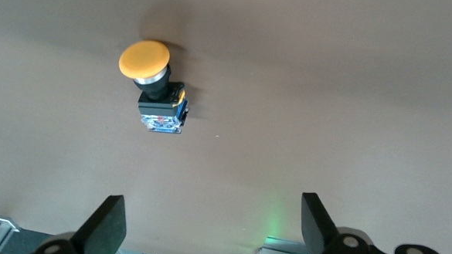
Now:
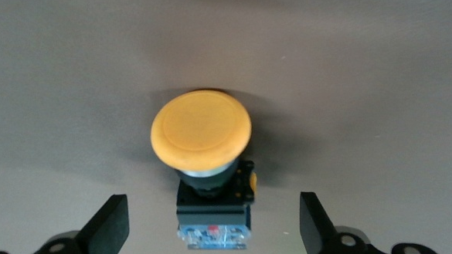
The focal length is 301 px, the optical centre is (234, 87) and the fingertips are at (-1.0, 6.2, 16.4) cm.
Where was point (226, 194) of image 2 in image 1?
[165, 98]
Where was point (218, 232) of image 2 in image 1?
[163, 121]
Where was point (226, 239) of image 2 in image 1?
[168, 126]
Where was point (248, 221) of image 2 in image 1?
[179, 116]
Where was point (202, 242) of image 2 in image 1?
[155, 127]
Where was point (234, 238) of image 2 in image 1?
[172, 126]
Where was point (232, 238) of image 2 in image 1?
[171, 126]
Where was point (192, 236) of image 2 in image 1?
[149, 123]
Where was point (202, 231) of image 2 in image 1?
[154, 119]
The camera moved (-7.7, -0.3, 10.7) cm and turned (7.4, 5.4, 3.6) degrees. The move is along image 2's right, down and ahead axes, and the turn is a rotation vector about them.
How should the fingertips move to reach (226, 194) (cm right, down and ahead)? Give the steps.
Same point in image 1: (165, 98)
Lens distortion: small
Without the rotation = (165, 98) rotated by (-7.4, -5.4, -3.6) degrees = (135, 144)
Disparity in x = 135 - 226 = -91 px
Pixels from centre = 135 - 234 = -99 px
Depth = (focal length * move right - pixels from centre * move ahead) / disparity = (301 * (-7.7) - (-99) * 10.7) / (-91) = (-2317.7 - (-1059.3)) / (-91) = -1258.4 / (-91) = 13.8 cm
Right of the camera = (x - centre x) * depth / focal length = (226 - 234) * 13.8 / 301 = -0.4 cm
Down from the camera = (y - centre y) * depth / focal length = (194 - 87) * 13.8 / 301 = 4.9 cm
Offset = (right, down, depth) - fingertips = (-0.4, 4.9, 13.8) - (-1.0, 6.2, 16.4) = (0.6, -1.3, -2.6) cm
Between the fingers? maybe
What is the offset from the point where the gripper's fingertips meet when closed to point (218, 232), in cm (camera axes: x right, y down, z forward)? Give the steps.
Same point in image 1: (163, 121)
Lens distortion: small
Without the rotation = (163, 121) rotated by (-7.4, -5.4, -3.6) degrees = (134, 168)
Disparity in x = 134 - 218 = -84 px
Pixels from centre = 134 - 234 = -100 px
Depth = (focal length * move right - pixels from centre * move ahead) / disparity = (301 * (-7.7) - (-100) * 10.7) / (-84) = (-2317.7 - (-1070)) / (-84) = -1247.7 / (-84) = 14.9 cm
Right of the camera = (x - centre x) * depth / focal length = (218 - 234) * 14.9 / 301 = -0.8 cm
Down from the camera = (y - centre y) * depth / focal length = (232 - 87) * 14.9 / 301 = 7.2 cm
Offset = (right, down, depth) - fingertips = (-0.8, 7.2, 14.9) - (-1.0, 6.2, 16.4) = (0.2, 1.0, -1.5) cm
Between the fingers? yes
